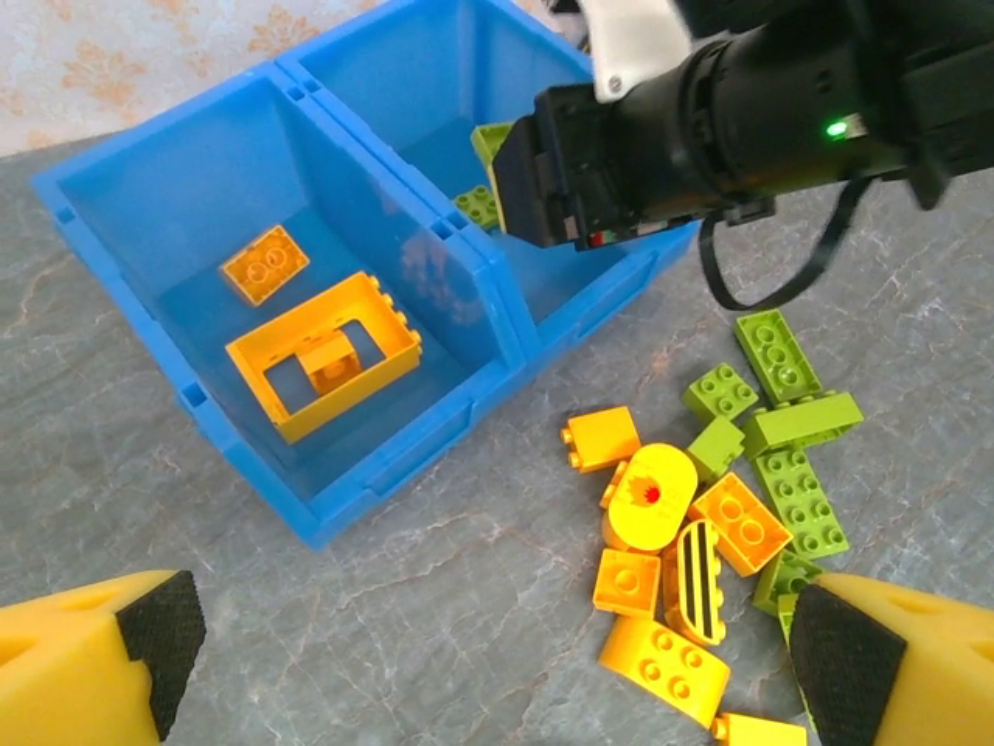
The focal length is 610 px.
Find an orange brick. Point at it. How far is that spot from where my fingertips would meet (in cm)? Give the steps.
Where the fingertips would meet: at (497, 600), depth ≈ 9.4 cm
Orange brick: at (261, 261), depth ≈ 40.7 cm
Forward = object depth - fingertip depth = 40.7 - 9.4 = 31.3 cm
Right of the fingertips ≈ -15.3 cm
Down from the fingertips ≈ -11.0 cm
Straight-line distance = √(forward² + right² + down²) = √(31.3² + (-15.3)² + (-11.0)²) = 36.5 cm
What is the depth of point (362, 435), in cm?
37.9
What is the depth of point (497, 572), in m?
0.347
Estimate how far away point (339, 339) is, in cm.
37.3
